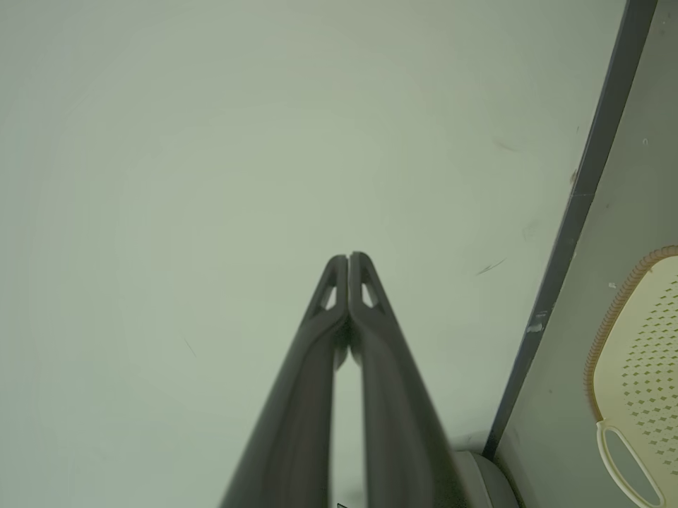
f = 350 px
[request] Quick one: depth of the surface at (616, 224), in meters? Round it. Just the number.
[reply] 0.57
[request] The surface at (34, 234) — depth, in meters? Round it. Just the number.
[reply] 0.52
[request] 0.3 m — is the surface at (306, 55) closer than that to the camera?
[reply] nope
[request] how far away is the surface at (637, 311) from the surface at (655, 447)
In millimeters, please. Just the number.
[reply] 183
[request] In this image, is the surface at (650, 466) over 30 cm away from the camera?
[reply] yep
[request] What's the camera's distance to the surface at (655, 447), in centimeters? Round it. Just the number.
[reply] 41
